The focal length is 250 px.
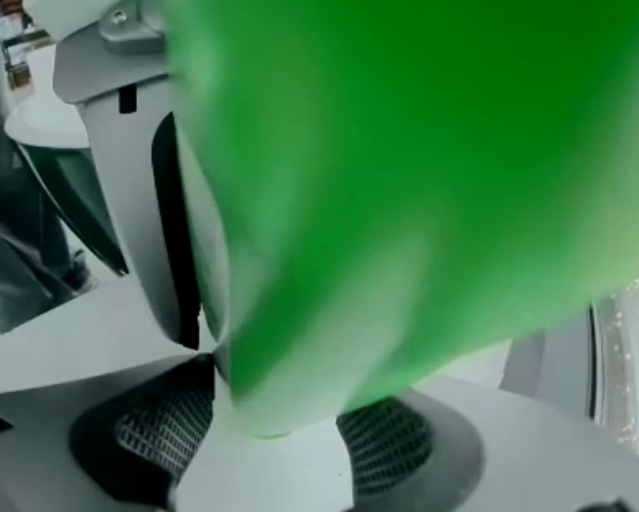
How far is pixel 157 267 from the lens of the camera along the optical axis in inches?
3.03

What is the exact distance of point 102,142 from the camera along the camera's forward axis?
0.194ft

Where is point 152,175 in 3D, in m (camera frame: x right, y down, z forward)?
(-0.056, -0.027, 0.069)

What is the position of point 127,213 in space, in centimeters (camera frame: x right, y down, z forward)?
(-6.5, -1.4, 6.8)

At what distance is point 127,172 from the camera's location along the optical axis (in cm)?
6.5

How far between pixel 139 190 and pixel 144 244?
0.064 feet

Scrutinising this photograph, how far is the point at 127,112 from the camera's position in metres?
0.062

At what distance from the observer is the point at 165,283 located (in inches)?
3.13

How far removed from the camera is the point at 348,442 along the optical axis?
0.097m

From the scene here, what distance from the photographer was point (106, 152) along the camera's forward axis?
6.0 cm

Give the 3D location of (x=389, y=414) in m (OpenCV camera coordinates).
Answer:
(0.024, 0.050, 0.075)

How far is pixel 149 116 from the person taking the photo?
6.3 centimetres

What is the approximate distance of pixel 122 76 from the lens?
56 millimetres

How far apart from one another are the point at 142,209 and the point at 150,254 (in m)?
0.016

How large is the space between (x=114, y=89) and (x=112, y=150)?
23 mm
